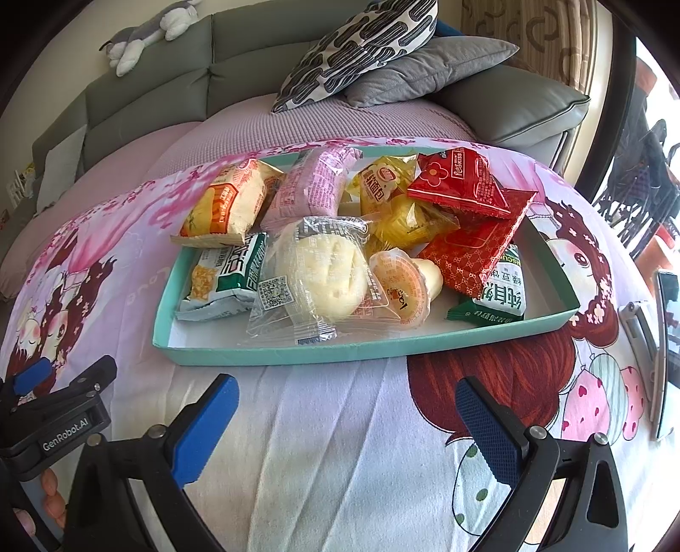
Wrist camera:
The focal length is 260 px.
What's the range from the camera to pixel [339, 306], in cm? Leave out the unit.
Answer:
13.5
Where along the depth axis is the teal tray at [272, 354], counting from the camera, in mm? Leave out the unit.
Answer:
136
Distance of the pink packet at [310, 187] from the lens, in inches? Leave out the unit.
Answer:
7.0
